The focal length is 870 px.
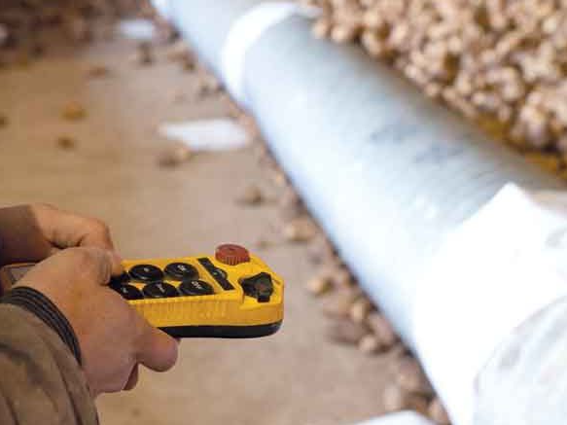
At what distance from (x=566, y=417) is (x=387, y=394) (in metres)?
0.49

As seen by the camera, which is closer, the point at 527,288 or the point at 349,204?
the point at 527,288

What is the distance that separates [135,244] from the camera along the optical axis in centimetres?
170

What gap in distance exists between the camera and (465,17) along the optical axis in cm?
198

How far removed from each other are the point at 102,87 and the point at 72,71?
0.57 ft

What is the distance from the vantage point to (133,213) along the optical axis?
71.5 inches

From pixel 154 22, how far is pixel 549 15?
5.07 ft

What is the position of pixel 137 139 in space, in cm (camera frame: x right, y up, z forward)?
(-37, 18, 218)

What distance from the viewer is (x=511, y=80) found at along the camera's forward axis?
183 centimetres

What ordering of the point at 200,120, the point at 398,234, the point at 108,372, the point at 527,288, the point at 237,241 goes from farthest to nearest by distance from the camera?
the point at 200,120 → the point at 237,241 → the point at 398,234 → the point at 527,288 → the point at 108,372

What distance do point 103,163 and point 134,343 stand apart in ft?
4.71

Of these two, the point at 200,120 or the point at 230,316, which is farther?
the point at 200,120

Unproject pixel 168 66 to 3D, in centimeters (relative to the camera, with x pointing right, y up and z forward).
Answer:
(-36, 45, 270)

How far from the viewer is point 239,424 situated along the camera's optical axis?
1.29 meters

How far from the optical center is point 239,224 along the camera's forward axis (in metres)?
1.82

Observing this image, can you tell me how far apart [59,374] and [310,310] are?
1.03 meters

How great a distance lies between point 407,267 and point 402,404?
236 mm

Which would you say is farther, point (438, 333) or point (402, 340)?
point (402, 340)

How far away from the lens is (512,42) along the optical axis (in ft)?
6.27

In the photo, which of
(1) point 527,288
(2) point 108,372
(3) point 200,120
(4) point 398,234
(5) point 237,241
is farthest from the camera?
(3) point 200,120

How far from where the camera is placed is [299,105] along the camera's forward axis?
1711 mm

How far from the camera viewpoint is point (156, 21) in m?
3.09

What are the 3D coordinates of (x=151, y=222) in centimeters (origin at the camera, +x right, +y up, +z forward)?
(-27, -2, 178)
